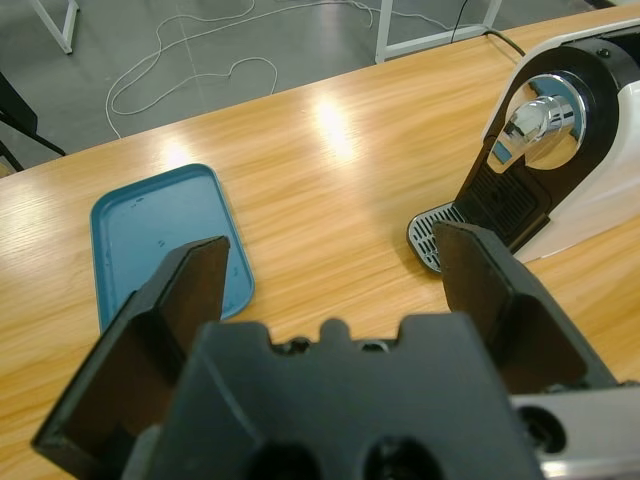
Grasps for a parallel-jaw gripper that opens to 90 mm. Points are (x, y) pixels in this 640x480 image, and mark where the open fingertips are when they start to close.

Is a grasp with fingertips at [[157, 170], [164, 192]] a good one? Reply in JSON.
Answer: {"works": true}

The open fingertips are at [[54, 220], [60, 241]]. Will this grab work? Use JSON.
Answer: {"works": false, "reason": "misses"}

